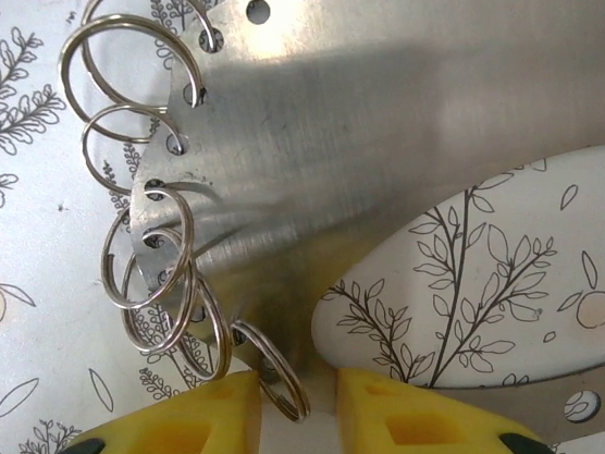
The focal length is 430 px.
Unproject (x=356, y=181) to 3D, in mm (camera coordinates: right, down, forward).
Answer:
(11, -9, 86)

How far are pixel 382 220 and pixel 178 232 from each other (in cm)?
4.1

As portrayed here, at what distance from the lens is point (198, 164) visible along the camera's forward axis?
83 millimetres

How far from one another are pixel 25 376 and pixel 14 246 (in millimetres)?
29

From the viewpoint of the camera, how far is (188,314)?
83mm

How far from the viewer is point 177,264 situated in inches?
3.17

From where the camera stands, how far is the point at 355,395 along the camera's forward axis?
2.97 inches

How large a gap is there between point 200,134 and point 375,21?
4.0 centimetres

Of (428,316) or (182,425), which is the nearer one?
(182,425)

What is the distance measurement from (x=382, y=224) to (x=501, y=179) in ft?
0.09

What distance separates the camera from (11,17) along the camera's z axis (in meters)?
0.07

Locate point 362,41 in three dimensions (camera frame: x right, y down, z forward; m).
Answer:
(0.011, -0.035, 0.081)

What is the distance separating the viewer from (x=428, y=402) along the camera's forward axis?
0.07m

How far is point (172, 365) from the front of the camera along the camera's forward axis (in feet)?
0.30

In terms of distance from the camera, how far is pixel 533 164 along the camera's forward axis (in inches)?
3.49

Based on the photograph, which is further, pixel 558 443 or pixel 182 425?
pixel 558 443

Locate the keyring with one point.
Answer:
(196, 76)
